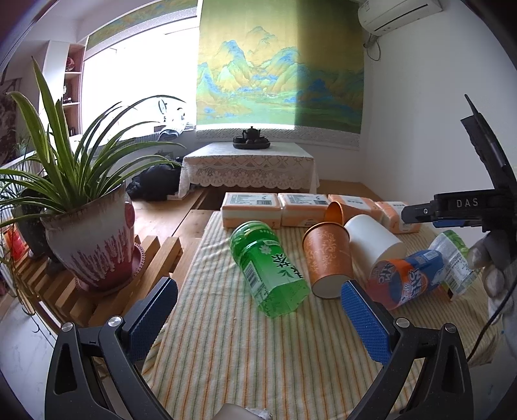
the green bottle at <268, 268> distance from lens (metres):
0.21
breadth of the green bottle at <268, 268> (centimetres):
5
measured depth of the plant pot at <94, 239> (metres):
0.18
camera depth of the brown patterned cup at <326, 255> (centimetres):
23
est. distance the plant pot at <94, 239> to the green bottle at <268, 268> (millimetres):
216
